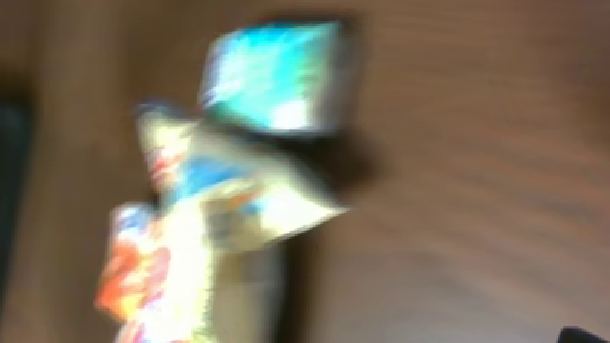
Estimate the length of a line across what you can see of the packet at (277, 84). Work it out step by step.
Physical size ≈ 5.7 cm
Edges: (277, 23), (277, 135)
Size in pixels = 135 - 23 = 112 px
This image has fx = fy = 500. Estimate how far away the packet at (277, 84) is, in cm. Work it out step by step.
Distance = focal length × physical size / size in pixels = 500 × 5.7 / 112 = 25.4 cm
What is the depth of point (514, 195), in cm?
20.0
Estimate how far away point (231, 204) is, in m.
0.22
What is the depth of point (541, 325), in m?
0.19
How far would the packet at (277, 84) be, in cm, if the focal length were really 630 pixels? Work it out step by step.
Distance = focal length × physical size / size in pixels = 630 × 5.7 / 112 = 32.1 cm
